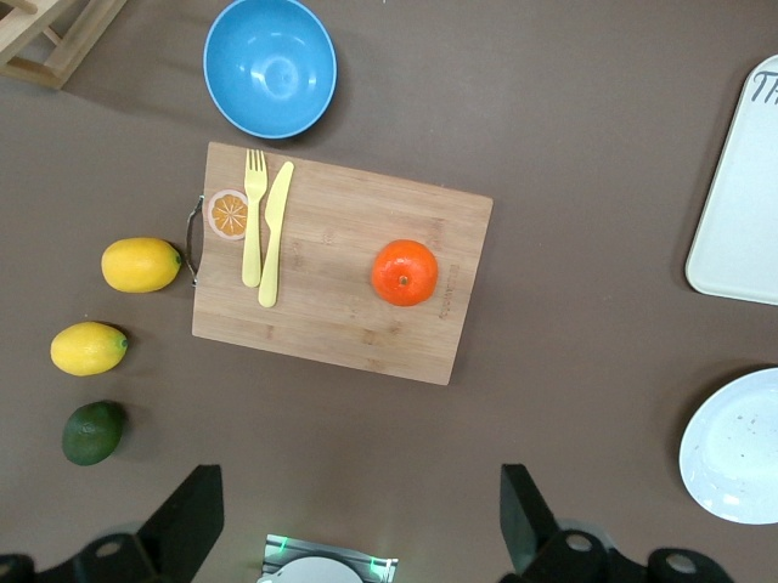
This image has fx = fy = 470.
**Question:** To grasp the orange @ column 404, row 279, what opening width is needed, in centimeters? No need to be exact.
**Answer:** about 7 cm

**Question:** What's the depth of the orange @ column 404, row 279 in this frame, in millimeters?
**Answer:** about 501 mm

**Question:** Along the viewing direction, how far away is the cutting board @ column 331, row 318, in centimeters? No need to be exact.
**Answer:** about 58 cm

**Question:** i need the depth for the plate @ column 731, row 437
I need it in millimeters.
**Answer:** about 606 mm

